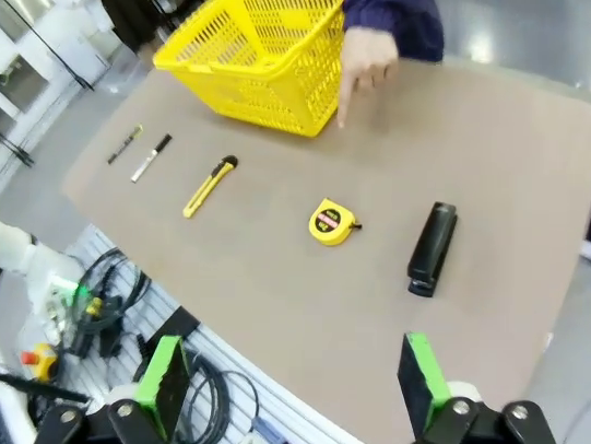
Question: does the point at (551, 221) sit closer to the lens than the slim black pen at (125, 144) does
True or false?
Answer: True

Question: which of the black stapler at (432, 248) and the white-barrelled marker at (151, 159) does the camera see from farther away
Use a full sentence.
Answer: As for the black stapler at (432, 248) and the white-barrelled marker at (151, 159), the farther away is the white-barrelled marker.

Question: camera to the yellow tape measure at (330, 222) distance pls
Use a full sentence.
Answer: The estimated depth of the yellow tape measure at (330, 222) from the camera is 55.5 cm.

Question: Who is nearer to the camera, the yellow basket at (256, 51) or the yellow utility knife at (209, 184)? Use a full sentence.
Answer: For the yellow basket at (256, 51) versus the yellow utility knife at (209, 184), closer to the camera is the yellow utility knife.

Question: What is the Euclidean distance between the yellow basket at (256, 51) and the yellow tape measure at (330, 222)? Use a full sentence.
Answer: Taking depth into account, the yellow basket at (256, 51) and the yellow tape measure at (330, 222) are 50.8 cm apart.

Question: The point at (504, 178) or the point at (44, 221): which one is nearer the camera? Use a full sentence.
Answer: In the comparison between the point at (504, 178) and the point at (44, 221), the closer to the camera is the point at (504, 178).

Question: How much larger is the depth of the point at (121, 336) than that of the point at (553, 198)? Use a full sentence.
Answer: The extra depth of the point at (121, 336) over the point at (553, 198) is 36.5 cm.

